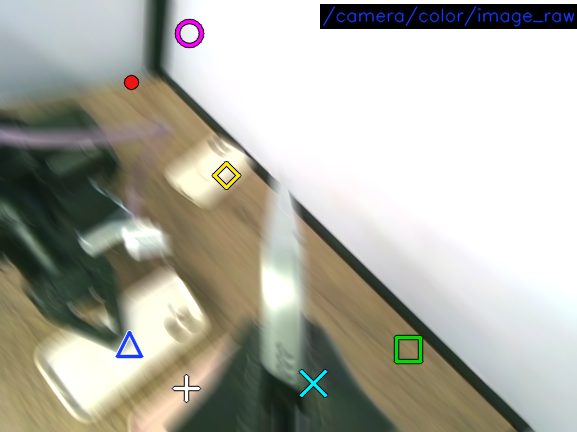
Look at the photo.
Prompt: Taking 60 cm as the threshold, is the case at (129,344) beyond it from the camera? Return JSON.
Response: {"value": false}

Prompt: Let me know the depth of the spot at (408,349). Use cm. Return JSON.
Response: {"value_cm": 52.8}

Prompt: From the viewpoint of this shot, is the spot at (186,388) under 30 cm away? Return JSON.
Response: {"value": false}

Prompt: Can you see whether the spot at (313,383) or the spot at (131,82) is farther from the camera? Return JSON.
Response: {"value": "spot at (131,82)"}

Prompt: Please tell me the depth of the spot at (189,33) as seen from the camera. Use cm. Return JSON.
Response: {"value_cm": 67.6}

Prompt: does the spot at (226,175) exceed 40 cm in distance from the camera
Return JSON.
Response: {"value": true}

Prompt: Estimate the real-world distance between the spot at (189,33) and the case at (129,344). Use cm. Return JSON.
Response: {"value_cm": 58.0}

